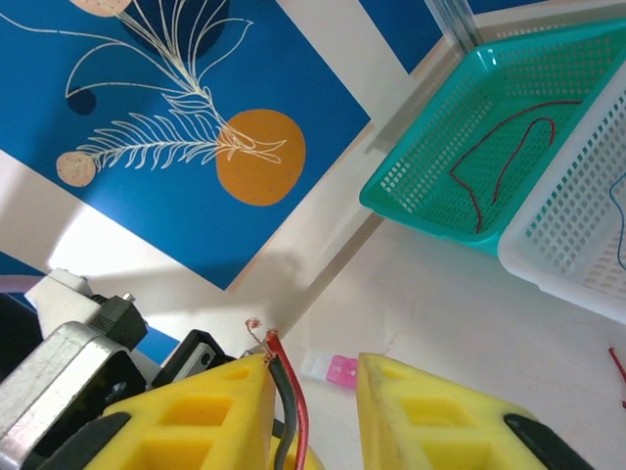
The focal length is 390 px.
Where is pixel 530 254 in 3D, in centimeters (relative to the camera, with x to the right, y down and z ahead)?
(23.1, 2.0, 40.2)

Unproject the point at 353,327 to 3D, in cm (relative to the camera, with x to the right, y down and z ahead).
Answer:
(6.8, 14.9, 61.8)

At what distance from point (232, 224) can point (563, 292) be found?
0.491 m

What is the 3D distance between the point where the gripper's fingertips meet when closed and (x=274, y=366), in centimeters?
1.1

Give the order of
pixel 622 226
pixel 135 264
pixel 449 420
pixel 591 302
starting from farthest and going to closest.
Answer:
pixel 135 264 > pixel 622 226 > pixel 591 302 > pixel 449 420

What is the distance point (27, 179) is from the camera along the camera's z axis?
523 mm

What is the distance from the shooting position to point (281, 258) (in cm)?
72.8

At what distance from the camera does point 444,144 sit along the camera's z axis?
665 mm

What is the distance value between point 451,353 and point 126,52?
587 mm

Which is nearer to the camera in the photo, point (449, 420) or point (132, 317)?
point (449, 420)

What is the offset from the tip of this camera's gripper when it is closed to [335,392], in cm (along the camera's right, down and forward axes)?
(3.4, 19.9, 47.5)

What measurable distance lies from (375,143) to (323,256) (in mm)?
239

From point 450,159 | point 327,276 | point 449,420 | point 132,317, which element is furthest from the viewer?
point 327,276

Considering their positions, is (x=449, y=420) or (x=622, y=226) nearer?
(x=449, y=420)

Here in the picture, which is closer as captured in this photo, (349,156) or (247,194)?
(247,194)

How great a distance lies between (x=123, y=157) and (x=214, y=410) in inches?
22.54

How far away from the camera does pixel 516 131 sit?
618 millimetres

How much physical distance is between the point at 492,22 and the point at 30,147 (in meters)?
0.750

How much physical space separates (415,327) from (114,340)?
18.55 inches

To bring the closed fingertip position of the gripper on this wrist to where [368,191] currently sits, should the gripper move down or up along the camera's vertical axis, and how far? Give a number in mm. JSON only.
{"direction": "up", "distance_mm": 104}

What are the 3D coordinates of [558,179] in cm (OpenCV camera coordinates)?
(26.6, -6.0, 41.1)

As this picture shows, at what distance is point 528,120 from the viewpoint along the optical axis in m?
0.616

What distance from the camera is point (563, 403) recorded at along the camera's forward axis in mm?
376

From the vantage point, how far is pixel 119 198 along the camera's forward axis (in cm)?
57.9

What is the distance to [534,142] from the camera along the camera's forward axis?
1.910 feet

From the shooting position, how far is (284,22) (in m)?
0.588

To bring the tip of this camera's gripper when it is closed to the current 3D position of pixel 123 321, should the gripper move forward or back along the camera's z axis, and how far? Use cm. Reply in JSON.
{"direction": "forward", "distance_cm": 4.2}
